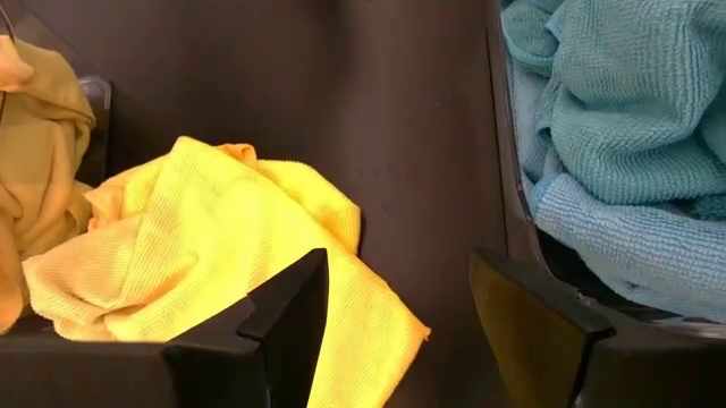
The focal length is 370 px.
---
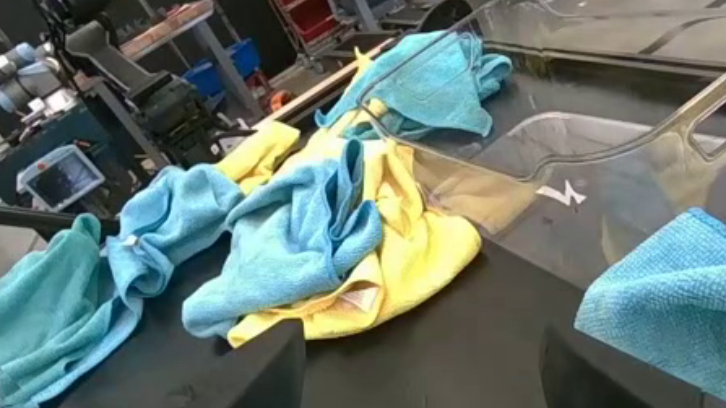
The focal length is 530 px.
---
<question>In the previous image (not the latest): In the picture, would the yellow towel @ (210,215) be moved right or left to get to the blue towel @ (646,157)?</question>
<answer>right</answer>
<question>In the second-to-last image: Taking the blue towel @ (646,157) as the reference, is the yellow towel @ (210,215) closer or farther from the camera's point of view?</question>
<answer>farther</answer>
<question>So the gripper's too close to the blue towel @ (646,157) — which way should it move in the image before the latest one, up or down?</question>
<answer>down</answer>
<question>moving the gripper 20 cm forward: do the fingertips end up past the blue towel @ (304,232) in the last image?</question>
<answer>no</answer>
